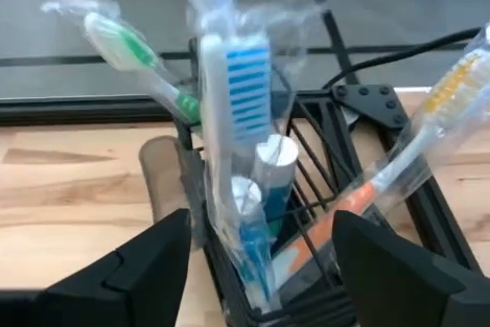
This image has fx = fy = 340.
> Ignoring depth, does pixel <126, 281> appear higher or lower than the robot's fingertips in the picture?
lower
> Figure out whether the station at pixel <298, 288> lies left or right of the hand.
right
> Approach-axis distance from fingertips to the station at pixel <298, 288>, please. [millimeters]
38 millimetres
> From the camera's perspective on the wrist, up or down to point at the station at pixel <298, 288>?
down
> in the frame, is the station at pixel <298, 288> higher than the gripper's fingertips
no
